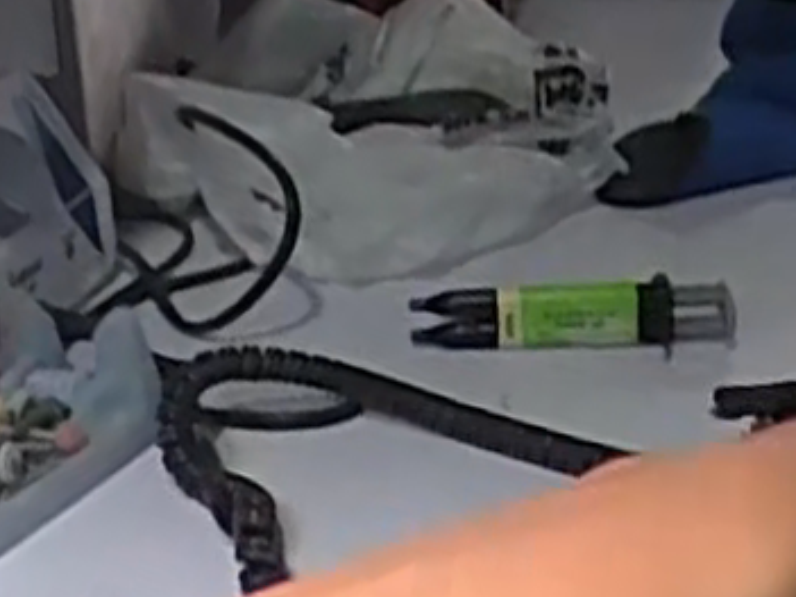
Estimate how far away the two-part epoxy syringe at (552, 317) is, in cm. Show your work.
Edge pixels: (412, 310), (735, 310)
Actual size: about 10.5 cm
Size in the image = 735 - 412 = 323 px
Focal length: about 1630 px
Distance from the camera = focal length * actual size / size in the image = 1630 * 10.5 / 323 = 53.0 cm
